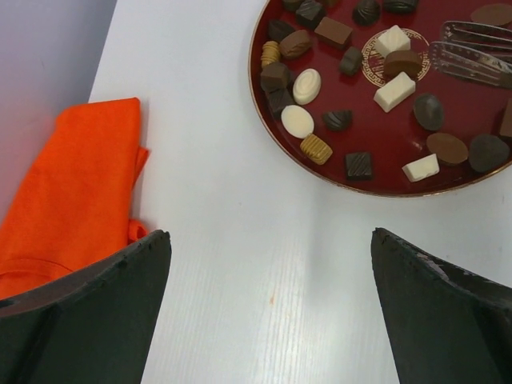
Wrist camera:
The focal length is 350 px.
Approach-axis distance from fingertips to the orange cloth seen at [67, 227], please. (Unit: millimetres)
134 mm.
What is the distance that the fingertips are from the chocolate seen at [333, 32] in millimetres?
292 mm.
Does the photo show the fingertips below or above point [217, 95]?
Below.
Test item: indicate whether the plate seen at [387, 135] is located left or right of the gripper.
Right.
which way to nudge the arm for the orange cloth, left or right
Left.
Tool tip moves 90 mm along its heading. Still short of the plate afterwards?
Yep.
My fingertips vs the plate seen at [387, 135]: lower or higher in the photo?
Lower.
